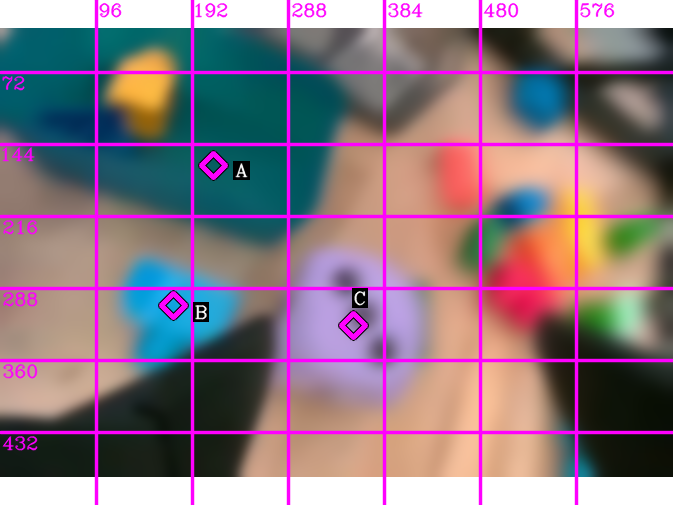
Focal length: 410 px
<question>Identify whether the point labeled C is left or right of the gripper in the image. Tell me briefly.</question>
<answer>Left for the point labeled C.</answer>
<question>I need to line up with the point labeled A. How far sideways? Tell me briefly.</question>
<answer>Maybe 0.126 m left.</answer>
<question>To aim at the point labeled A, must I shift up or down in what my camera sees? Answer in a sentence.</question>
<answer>That's a move up.</answer>
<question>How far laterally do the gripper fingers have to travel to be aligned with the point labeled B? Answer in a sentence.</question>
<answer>My estimate is 0.122 m left.</answer>
